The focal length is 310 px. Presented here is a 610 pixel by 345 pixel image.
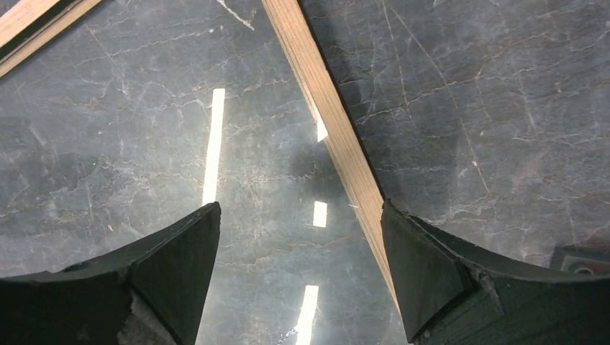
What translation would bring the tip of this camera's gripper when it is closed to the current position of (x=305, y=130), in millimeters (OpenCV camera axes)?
(3, -43, 41)

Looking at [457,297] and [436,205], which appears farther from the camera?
[436,205]

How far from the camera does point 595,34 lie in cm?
14.9

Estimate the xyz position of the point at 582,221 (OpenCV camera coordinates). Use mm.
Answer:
(150, 26, 166)

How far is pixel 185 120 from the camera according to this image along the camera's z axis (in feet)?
0.682

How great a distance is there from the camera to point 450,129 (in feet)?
0.563

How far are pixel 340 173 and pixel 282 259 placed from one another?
0.239 feet

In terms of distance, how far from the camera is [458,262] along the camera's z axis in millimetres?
76

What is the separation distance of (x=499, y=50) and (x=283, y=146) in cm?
12.8

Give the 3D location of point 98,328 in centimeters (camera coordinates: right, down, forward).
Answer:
(-4.1, 3.1, 6.1)

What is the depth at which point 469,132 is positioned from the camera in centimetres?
17.0

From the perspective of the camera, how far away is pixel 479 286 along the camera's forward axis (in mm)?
66

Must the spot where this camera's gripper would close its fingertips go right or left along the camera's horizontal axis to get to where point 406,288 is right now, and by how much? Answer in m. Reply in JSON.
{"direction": "right", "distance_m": 0.039}

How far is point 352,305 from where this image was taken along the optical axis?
0.207 m

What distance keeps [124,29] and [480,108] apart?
0.226 meters

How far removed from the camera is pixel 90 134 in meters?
0.229

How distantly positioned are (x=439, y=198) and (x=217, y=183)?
0.141 m

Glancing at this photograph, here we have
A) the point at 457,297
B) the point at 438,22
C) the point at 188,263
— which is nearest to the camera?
the point at 457,297

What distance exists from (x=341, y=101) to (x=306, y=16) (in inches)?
2.05

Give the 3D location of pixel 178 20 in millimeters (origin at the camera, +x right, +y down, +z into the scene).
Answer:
(-79, -97, 195)

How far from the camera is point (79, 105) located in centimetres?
22.6

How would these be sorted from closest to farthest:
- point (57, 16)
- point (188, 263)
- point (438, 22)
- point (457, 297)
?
point (457, 297) → point (188, 263) → point (438, 22) → point (57, 16)

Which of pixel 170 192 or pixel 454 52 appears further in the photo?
pixel 170 192

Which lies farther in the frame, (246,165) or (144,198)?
(144,198)

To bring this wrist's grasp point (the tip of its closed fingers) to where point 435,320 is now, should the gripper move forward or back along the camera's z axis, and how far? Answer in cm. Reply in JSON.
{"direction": "back", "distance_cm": 6.2}

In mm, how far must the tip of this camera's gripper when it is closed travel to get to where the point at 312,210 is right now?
52

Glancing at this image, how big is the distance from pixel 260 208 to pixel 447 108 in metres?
0.128
